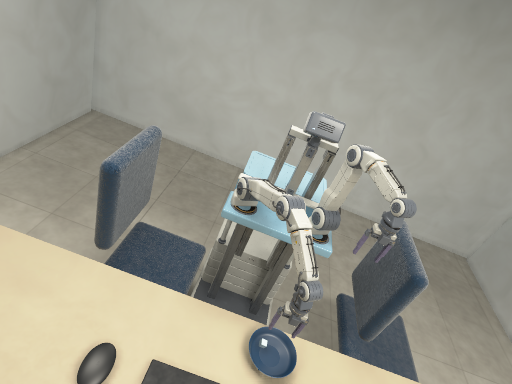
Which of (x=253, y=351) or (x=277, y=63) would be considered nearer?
(x=253, y=351)

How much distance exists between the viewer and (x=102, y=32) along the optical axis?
3.434 metres

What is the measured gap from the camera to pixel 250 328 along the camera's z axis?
4.808 feet

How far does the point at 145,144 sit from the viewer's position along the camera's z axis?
148.4cm

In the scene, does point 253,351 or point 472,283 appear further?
point 472,283

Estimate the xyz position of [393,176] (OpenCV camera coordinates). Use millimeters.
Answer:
(499, -56, 1155)

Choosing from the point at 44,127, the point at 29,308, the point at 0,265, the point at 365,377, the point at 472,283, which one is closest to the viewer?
the point at 29,308

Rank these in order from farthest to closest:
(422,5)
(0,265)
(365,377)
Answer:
(422,5)
(365,377)
(0,265)

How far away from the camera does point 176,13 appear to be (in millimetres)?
3211

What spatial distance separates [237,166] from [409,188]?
82.30 inches

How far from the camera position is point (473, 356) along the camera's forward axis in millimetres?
2826

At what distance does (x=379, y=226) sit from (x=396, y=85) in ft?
8.492

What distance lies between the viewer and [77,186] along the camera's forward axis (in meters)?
2.833

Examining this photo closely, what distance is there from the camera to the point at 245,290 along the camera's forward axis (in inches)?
86.49

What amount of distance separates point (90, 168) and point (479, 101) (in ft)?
12.741

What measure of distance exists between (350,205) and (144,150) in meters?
3.106

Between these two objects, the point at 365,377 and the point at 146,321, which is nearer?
the point at 146,321

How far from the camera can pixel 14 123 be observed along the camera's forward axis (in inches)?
110.36

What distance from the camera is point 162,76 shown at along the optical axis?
3576mm

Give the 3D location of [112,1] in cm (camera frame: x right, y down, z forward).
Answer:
(-146.8, -194.9, 325.4)

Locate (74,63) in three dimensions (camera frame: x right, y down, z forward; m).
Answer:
(-1.865, -1.321, 3.269)

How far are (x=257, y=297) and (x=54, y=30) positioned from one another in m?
2.897

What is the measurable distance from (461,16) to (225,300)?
3143 mm
